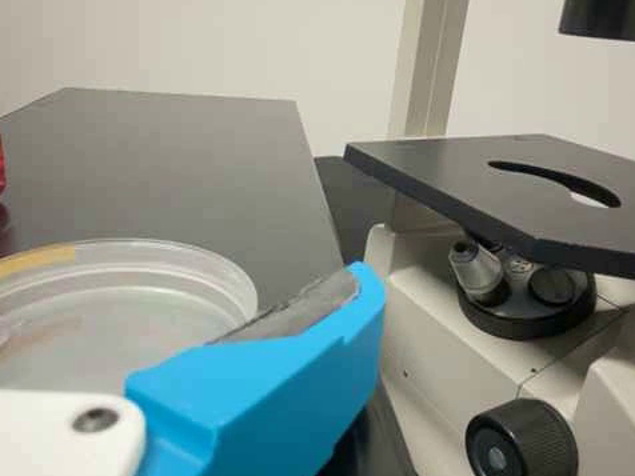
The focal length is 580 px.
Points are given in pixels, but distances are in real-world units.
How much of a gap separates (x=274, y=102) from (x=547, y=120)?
634 millimetres

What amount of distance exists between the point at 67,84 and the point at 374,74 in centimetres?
52.8

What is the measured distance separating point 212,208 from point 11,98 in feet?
2.80

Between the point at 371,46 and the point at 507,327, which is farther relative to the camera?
the point at 371,46

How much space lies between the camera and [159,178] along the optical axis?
35.3 cm

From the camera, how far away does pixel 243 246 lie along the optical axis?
268mm

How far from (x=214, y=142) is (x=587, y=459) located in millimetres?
318

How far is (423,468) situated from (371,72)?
779mm

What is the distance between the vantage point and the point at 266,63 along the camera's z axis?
988 millimetres

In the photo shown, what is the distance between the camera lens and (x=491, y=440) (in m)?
0.28

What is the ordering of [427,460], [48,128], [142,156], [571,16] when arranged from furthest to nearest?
1. [48,128]
2. [142,156]
3. [427,460]
4. [571,16]

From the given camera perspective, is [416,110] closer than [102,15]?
Yes

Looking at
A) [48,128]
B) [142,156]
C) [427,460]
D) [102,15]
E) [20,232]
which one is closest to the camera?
[20,232]

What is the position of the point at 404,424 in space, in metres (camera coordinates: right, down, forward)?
(0.056, 0.120, 0.383)

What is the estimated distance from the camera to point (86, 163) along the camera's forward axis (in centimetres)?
36.7

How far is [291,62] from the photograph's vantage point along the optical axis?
990 millimetres

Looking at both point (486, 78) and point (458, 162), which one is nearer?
point (458, 162)

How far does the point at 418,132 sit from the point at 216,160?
151mm

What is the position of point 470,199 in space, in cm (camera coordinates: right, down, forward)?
(7.4, -1.9, 28.1)

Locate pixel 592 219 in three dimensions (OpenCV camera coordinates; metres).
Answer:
(0.126, -0.009, 0.270)

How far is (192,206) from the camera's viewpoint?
0.31 meters

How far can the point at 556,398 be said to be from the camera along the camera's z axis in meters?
0.29

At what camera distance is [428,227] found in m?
0.41
